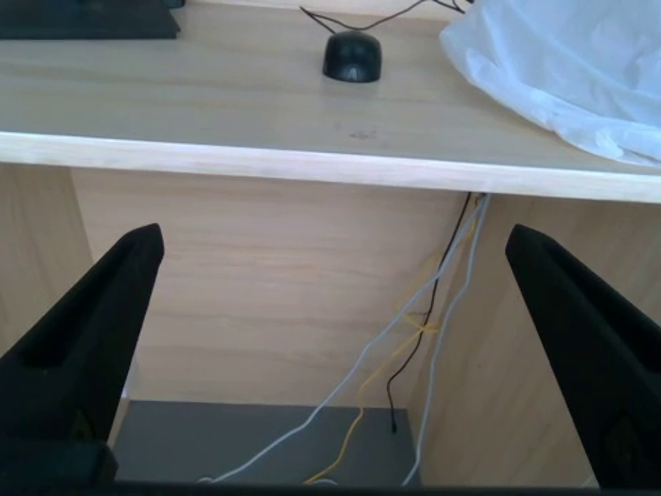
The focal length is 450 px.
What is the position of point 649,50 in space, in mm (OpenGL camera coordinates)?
(188, 117, -278)

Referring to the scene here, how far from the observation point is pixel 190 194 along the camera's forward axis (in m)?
0.794

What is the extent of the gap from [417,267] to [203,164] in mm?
731

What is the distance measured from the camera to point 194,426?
1.089 metres

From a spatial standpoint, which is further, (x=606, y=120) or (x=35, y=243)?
(x=35, y=243)

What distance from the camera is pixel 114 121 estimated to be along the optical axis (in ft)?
0.863

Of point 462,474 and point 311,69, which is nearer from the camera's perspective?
point 311,69

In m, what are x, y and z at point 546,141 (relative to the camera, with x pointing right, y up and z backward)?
(0.142, 0.071, -0.309)

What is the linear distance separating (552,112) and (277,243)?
621 mm

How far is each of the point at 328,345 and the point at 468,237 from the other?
0.414m

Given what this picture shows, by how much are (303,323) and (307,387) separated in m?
0.238

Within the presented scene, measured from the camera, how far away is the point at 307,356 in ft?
3.524

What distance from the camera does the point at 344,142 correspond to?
0.895 ft

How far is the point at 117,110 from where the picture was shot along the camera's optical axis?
280 millimetres

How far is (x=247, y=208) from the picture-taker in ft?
2.689

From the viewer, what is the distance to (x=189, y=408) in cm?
112.0

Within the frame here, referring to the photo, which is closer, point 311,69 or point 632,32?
point 632,32
